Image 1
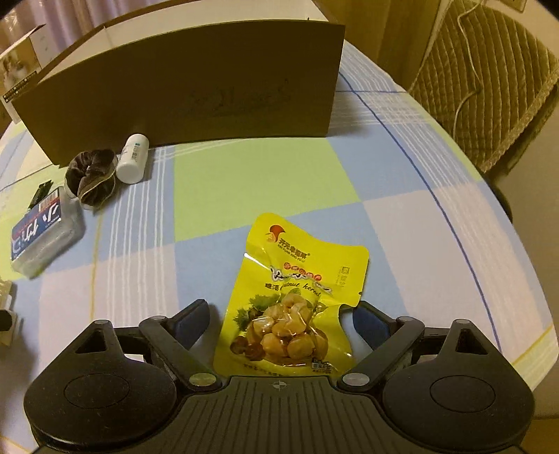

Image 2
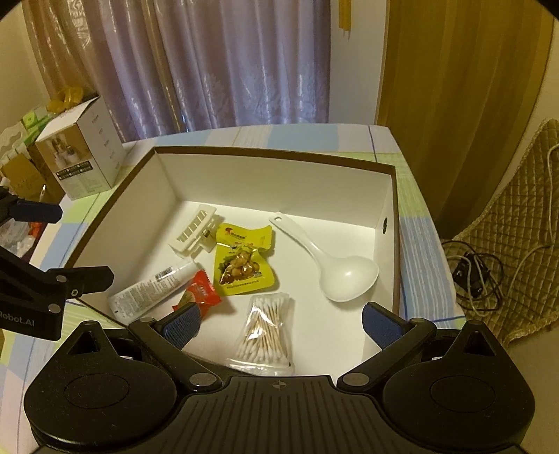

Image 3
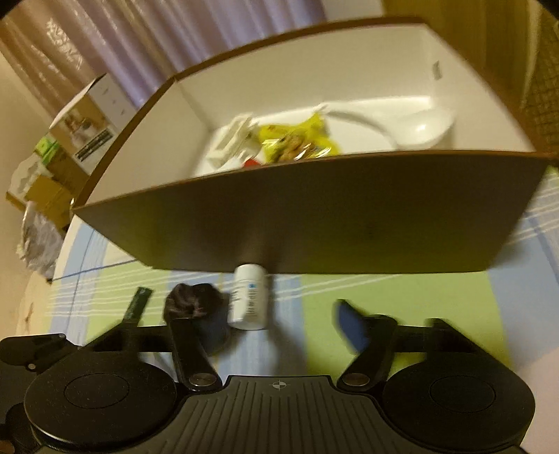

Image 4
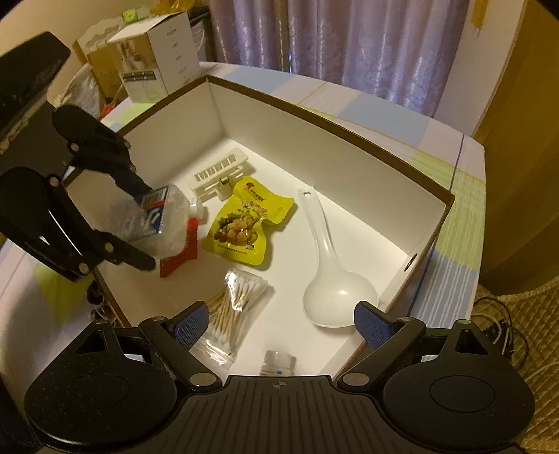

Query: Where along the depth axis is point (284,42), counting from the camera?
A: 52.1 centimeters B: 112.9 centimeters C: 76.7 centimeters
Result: B
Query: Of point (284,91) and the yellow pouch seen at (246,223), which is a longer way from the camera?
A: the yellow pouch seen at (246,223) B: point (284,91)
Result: B
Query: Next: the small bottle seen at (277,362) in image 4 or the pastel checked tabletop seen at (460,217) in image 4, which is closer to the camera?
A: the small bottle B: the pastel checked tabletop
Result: A
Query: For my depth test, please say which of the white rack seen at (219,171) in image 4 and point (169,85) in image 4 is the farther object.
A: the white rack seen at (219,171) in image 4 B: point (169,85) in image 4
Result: B
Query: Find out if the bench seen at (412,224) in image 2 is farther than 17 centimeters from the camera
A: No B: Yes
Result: B
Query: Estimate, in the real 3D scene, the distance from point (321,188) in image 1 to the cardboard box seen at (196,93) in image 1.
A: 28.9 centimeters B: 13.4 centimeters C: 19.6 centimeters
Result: B
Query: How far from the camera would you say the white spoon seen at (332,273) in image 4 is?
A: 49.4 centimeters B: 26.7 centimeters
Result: B
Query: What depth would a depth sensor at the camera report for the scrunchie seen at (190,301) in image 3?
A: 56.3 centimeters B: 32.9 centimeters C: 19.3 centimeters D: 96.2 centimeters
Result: C
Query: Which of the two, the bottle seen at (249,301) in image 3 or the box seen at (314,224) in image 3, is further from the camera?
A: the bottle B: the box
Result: A
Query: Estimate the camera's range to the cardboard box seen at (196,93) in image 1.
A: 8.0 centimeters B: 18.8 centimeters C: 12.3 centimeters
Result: B
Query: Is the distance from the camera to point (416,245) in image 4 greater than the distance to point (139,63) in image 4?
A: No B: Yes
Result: A
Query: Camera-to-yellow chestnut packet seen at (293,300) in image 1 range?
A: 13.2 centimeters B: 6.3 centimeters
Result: A
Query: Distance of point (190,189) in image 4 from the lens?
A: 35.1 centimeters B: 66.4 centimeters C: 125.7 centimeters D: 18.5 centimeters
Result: A
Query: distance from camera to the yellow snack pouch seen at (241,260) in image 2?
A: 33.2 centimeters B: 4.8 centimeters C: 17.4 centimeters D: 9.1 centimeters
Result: A
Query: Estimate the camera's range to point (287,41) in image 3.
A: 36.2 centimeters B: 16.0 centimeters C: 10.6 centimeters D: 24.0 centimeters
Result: D
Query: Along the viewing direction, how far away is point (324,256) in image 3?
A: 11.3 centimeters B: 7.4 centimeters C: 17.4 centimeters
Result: C
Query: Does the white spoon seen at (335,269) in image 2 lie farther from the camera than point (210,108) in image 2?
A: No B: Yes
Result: A
